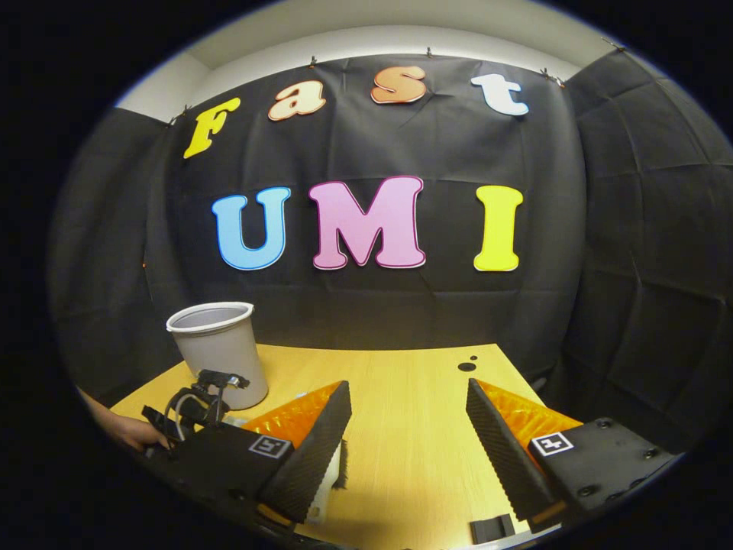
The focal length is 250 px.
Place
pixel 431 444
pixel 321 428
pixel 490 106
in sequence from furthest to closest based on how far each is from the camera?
pixel 490 106, pixel 431 444, pixel 321 428

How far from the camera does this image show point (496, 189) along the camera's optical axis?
633 mm

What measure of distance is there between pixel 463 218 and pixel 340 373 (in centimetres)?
62.2

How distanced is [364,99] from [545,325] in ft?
3.691

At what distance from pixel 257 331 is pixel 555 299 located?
1097 mm

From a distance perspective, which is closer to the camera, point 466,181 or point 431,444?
point 431,444

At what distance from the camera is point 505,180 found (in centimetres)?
62.9

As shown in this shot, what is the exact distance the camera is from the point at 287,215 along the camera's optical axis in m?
0.724

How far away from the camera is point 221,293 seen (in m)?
0.796

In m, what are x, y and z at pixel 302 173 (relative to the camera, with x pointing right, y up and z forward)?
(-0.212, 0.363, 0.696)

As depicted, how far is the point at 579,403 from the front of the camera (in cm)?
53.8

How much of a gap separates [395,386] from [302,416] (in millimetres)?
501

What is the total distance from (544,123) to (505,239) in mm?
585

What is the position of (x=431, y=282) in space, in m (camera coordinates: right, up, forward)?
(0.195, -0.025, 0.719)

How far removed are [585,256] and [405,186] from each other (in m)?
0.724

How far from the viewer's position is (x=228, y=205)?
2.399 ft

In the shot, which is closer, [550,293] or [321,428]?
[321,428]

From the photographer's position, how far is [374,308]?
29.62 inches

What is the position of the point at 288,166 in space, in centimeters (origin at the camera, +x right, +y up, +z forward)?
(-26.6, 39.5, 69.6)

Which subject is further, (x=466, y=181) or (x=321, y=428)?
(x=466, y=181)

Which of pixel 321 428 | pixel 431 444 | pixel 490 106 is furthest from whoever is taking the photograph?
pixel 490 106

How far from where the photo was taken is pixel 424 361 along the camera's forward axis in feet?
2.186

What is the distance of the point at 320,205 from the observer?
70.4cm
